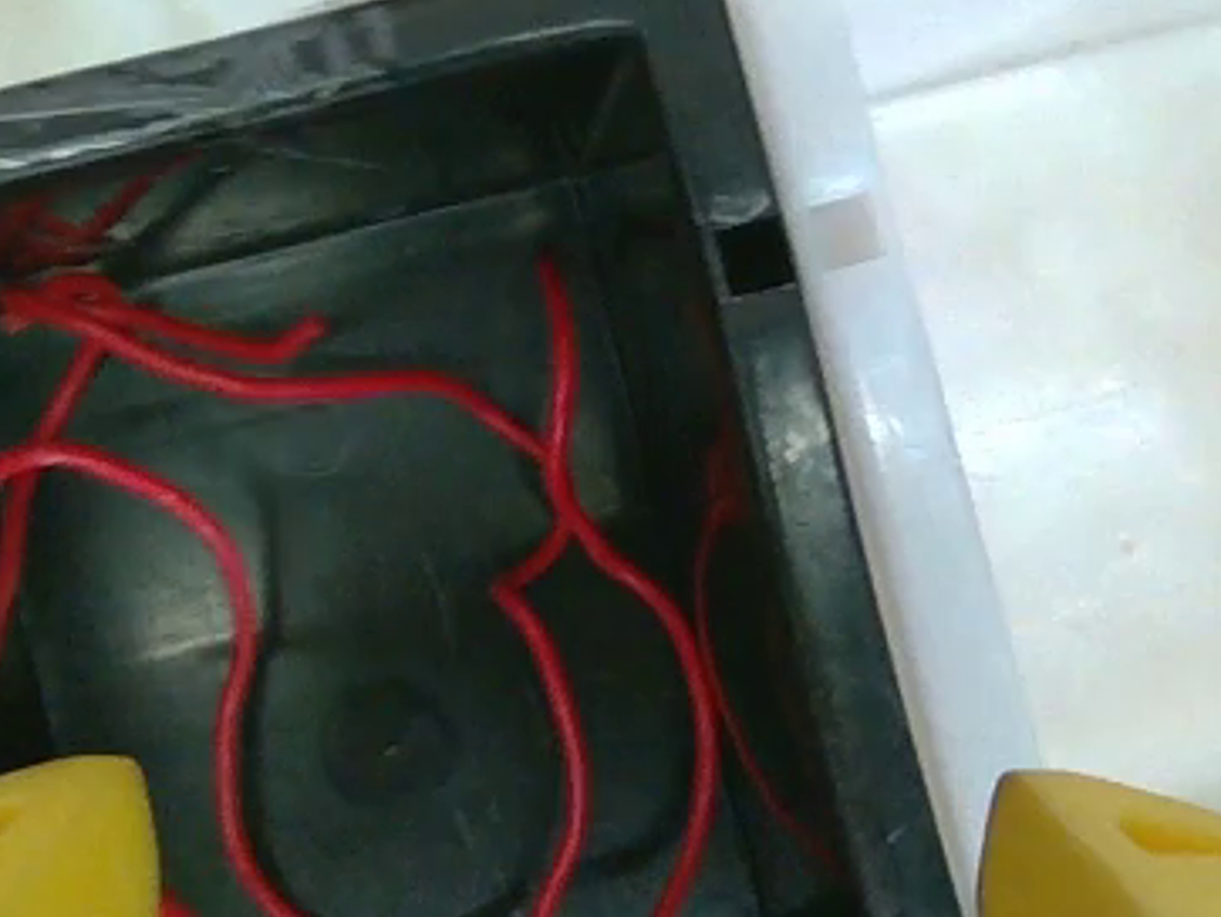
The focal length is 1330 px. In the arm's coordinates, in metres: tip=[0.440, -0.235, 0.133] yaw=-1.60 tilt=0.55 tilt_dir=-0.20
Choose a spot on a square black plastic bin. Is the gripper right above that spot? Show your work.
Square black plastic bin: pixel (814, 544)
Spot straight below the gripper: (492, 630)
Error right in the image ~ 0.028 m
Error up in the image ~ 0.018 m
Image right, in the arm's axes = (cos(yaw), sin(yaw)) = (cos(-1.60), sin(-1.60)) = (-0.029, -1.000)
Image up, in the arm's axes = (-sin(yaw), cos(yaw)) = (1.000, -0.029)
Move = error right * image right + error up * image up = 0.028 * (-0.029, -1.000) + 0.018 * (1.000, -0.029) = (0.017, -0.029) m
Goal = tip + move = (0.440, -0.235) + (0.017, -0.029) = (0.457, -0.264) m
Length of the move = sqrt(0.017**2 + (-0.029)**2) = 0.034 m
Lined up (within 0.02 m)? 0.034 >= 0.02, so no
